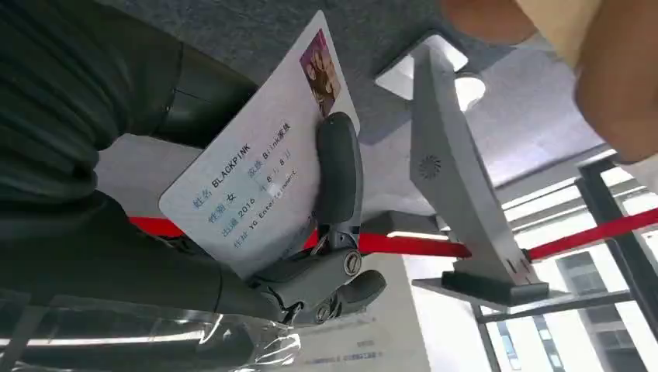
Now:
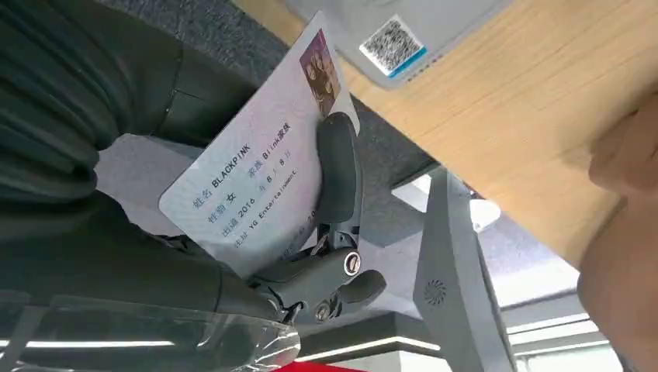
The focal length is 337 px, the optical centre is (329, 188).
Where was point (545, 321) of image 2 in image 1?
[529, 195]
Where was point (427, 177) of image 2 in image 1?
[410, 58]
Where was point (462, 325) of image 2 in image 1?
[459, 189]
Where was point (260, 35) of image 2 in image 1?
out of view
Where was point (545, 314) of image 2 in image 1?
[529, 188]
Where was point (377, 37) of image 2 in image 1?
out of view
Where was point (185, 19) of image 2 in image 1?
out of view
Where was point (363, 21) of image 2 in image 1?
out of view
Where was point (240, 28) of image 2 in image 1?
out of view
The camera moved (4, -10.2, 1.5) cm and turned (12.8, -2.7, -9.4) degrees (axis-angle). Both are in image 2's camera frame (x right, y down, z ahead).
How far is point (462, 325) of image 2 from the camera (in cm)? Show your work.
Same point in image 1: (459, 189)
Lens distortion: small
Corrected for the turn = (459, 189) rotated by (-12.8, 2.7, 9.4) degrees = (474, 290)
Disparity in y = 290 − 325 = -35 px
Pixels from centre = 290 − 188 = 102 px
Depth = (focal length × move down − pixels from centre × move ahead) ÷ disparity = (337 × (-10.2) − 102 × 1.5) ÷ (-35) = (-3437.4 − 153) ÷ (-35) = -3590.4 ÷ (-35) = 102.6 cm
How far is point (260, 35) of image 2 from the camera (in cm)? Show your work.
Same point in image 1: out of view, so can't triangulate
Depth by eye ≈ 83.6 cm
